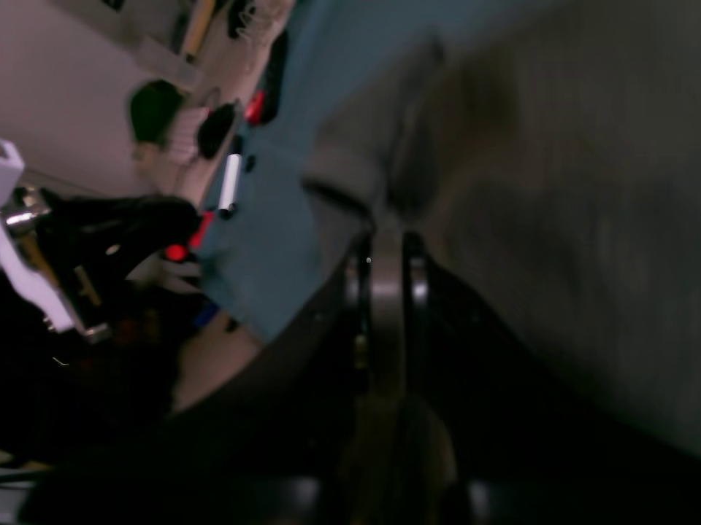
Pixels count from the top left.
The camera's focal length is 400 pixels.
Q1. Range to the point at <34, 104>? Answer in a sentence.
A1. The distance from the camera to the point at <34, 104> comes out to 128.6 cm.

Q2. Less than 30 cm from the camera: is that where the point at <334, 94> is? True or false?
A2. false

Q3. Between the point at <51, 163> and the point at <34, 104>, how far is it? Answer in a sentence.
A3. The point at <34, 104> and the point at <51, 163> are 17.1 cm apart.

